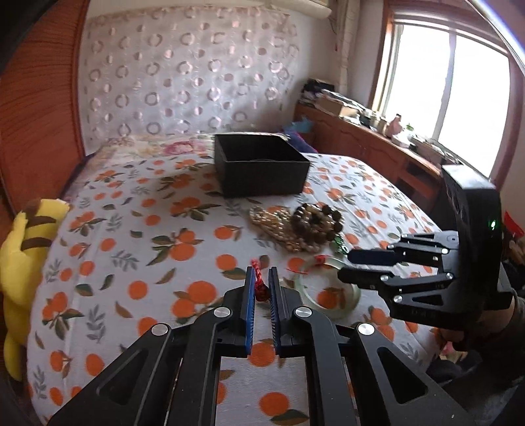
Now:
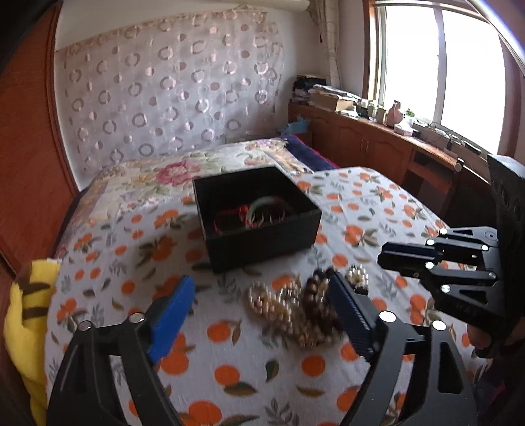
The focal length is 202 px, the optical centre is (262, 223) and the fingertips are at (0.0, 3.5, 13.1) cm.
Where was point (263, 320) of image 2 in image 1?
[259, 229]
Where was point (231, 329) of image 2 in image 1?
[233, 232]
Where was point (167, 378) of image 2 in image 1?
[174, 262]
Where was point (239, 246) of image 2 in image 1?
[247, 175]
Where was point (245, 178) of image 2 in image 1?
[255, 139]
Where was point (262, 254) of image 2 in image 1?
[262, 190]
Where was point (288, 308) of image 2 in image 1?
[280, 221]
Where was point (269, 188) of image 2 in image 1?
[271, 153]
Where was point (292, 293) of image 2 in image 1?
[283, 214]
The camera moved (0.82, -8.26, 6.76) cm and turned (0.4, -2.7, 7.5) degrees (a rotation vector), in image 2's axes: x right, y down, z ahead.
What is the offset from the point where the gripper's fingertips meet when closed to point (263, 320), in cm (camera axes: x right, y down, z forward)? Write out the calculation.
In image 1: (259, 229)
Lens distortion: too large to triangulate
Estimated depth ≈ 17.5 cm
Right of the camera ≈ 0.1 cm
Down from the camera ≈ 9.2 cm
Offset = (right, down, depth) − fingertips = (0.1, 9.2, 17.5) − (0.0, 3.5, 13.1) = (0.1, 5.7, 4.4) cm
Would closing now pinch that exact spot? no
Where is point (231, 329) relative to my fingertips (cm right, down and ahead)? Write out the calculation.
In image 1: (233, 232)
Lens distortion: too large to triangulate
Estimated depth ≈ 16.6 cm
Right of the camera ≈ -2.8 cm
Down from the camera ≈ 9.8 cm
Offset = (right, down, depth) − fingertips = (-2.8, 9.8, 16.6) − (0.0, 3.5, 13.1) = (-2.8, 6.3, 3.5) cm
Would closing now pinch that exact spot? no
